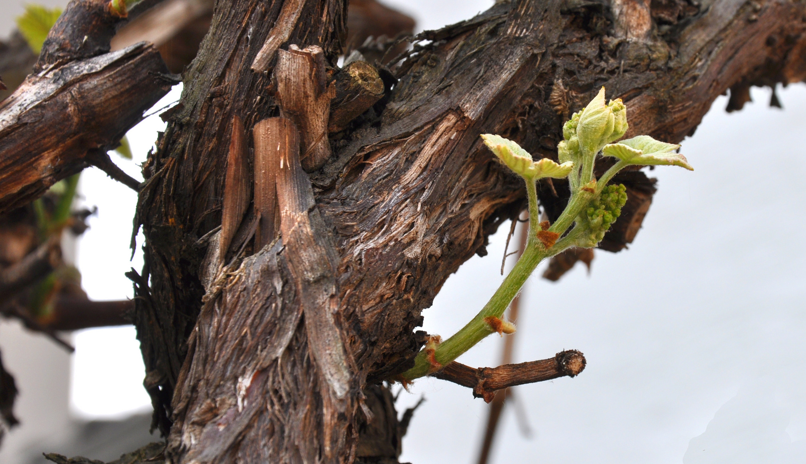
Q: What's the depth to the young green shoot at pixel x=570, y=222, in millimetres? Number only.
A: 239
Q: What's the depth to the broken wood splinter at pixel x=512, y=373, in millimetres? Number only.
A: 241
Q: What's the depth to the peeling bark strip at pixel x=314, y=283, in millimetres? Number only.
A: 212
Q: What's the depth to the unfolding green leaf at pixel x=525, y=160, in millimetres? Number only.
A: 216
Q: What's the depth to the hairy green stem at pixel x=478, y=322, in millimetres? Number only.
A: 241
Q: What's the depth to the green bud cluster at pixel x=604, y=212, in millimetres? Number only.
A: 235
